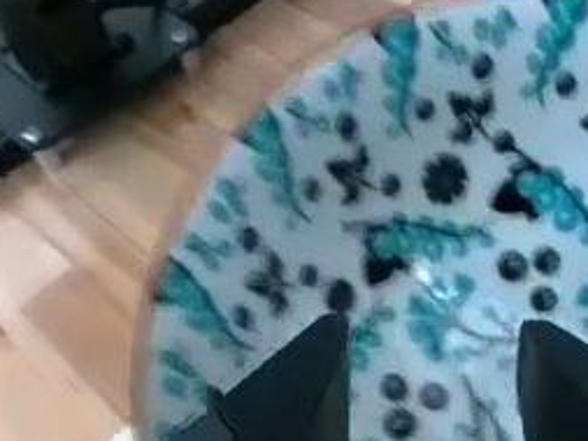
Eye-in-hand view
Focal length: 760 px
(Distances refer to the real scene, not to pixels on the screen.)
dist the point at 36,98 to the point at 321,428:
42.4 centimetres.
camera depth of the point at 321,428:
7.6 centimetres.
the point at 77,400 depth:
35.0 centimetres.
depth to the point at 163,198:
42.3 centimetres.
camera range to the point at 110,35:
48.2 centimetres.
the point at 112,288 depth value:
38.9 centimetres.
